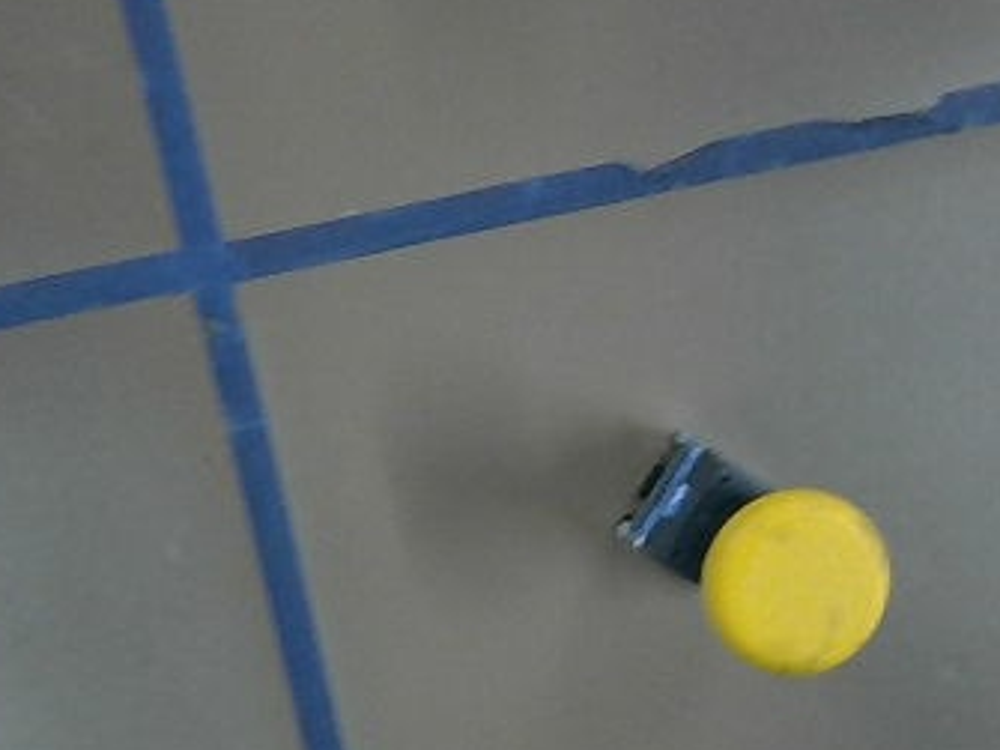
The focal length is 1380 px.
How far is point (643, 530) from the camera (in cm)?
33.1
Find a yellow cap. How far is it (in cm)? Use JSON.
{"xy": [798, 563], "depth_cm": 27.9}
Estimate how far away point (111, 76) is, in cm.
32.1
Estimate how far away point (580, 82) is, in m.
0.335
